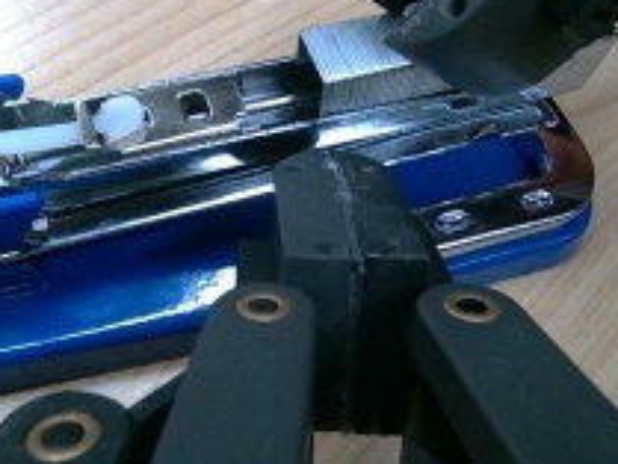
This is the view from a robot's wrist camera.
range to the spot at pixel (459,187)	4.8 in
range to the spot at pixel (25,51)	5.5 in
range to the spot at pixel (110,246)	4.0 in
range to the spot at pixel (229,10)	6.3 in
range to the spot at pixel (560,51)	3.6 in
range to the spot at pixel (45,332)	3.8 in
